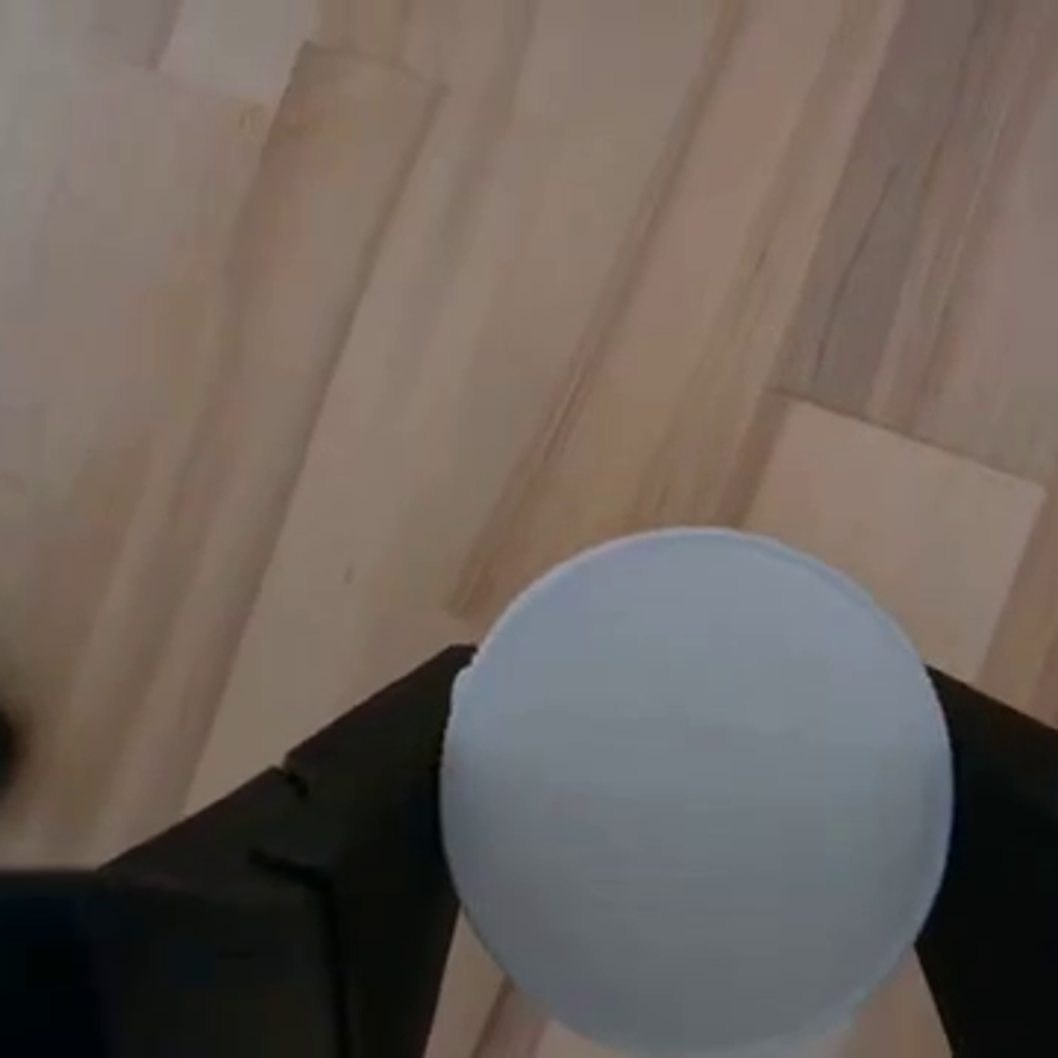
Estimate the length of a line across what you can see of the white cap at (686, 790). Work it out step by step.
Physical size ≈ 4.4 cm
Edges: (442, 790), (950, 790)
Size in the image = 950 - 442 = 508 px
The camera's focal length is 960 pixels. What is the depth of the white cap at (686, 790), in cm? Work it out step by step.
Depth = focal length * physical size / size in the image = 960 * 4.4 / 508 = 8.3 cm
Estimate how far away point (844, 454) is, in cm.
14.9
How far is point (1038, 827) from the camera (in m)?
0.070
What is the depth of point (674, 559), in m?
0.083
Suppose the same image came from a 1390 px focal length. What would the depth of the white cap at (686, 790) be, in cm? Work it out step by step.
Depth = focal length * physical size / size in the image = 1390 * 4.4 / 508 = 12.0 cm
